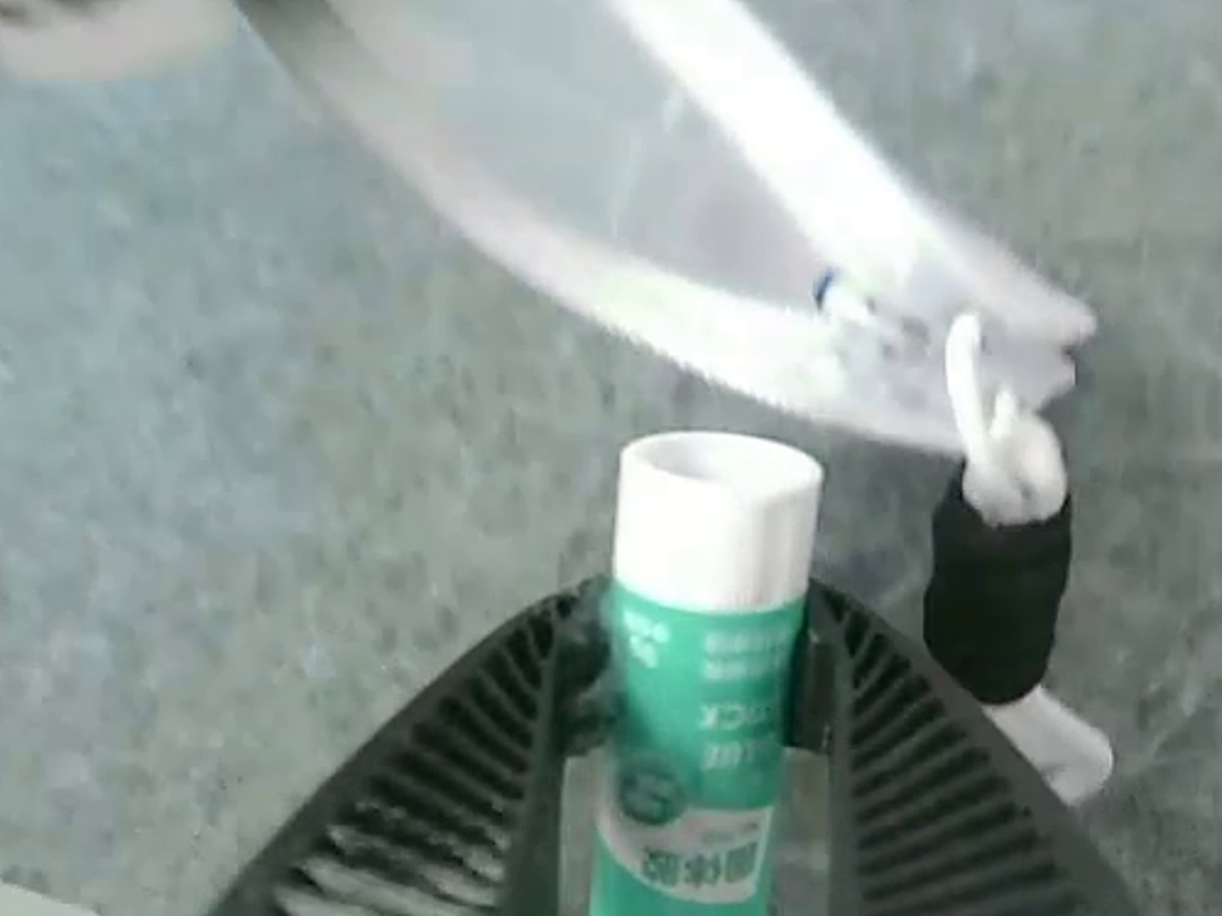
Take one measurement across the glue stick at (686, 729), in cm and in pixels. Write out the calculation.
Actual size ≈ 1.8 cm
Opposite edges: (618, 722), (781, 741)
Apparent size = √((781 − 618)² + (741 − 722)²) = 164 px
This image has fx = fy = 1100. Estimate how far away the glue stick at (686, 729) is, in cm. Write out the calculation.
Distance = focal length × actual size / apparent size = 1100 × 1.8 / 164 = 12.1 cm
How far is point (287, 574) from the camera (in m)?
0.30
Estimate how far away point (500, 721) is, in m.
0.11
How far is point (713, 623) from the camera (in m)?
0.12
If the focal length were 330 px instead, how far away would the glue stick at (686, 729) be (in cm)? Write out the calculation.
Distance = focal length × actual size / apparent size = 330 × 1.8 / 164 = 3.6 cm
